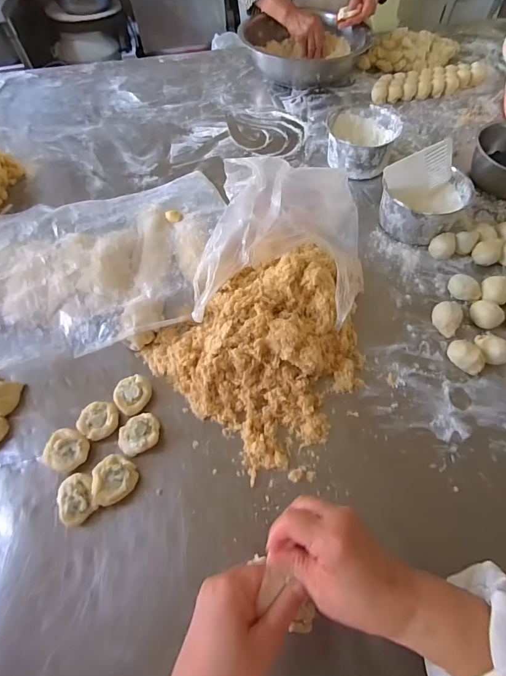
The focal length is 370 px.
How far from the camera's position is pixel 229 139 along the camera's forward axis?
0.815 metres

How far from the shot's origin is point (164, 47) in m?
1.848

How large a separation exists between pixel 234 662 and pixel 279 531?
0.091m

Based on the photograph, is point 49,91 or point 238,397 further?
point 49,91

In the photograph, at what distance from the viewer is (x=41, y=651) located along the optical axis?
440mm

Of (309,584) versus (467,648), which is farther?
(309,584)

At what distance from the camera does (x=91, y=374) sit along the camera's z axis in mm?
577

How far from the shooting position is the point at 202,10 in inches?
67.93

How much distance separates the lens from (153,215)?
65.8 centimetres

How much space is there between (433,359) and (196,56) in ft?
3.717

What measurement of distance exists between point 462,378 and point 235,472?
350 millimetres

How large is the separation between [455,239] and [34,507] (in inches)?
29.33

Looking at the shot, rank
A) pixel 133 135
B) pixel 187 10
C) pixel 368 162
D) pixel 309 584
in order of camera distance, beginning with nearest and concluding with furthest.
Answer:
pixel 309 584
pixel 368 162
pixel 133 135
pixel 187 10

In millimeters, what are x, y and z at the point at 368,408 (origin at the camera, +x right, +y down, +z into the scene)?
(164, 92, 531)

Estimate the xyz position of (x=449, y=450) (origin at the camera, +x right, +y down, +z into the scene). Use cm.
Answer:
(25.9, 14.0, 50.0)

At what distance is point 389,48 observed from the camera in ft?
3.049

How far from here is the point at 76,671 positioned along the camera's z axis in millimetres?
428

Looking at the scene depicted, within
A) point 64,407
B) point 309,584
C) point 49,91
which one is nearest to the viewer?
point 309,584

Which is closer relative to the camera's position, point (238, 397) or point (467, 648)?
point (467, 648)

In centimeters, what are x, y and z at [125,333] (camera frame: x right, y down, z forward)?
(-19.0, -1.3, 56.3)

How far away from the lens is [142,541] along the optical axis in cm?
47.8

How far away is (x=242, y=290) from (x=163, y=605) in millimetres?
378

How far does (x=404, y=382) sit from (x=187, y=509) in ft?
1.104
